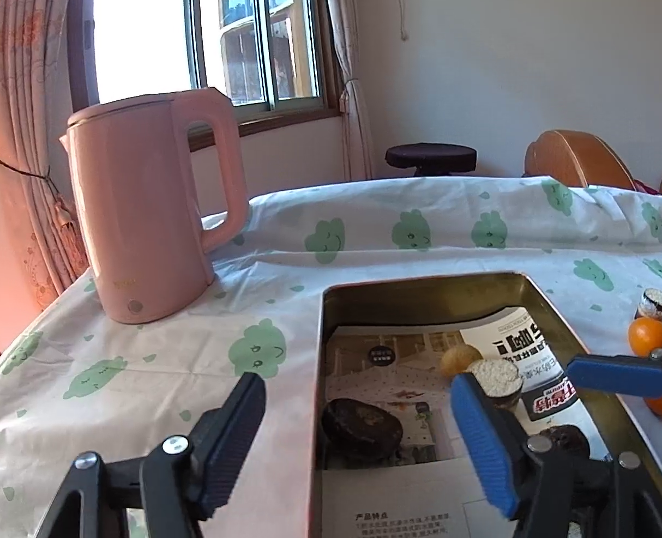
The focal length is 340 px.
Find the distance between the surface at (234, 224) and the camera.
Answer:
13.2 in.
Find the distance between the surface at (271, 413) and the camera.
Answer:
7.3 in.
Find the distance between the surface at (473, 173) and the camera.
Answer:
89.0 in.
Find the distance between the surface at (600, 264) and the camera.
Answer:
11.4 in.
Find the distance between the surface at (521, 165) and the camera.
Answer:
82.5 in.
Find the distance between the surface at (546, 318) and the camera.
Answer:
7.2 in.
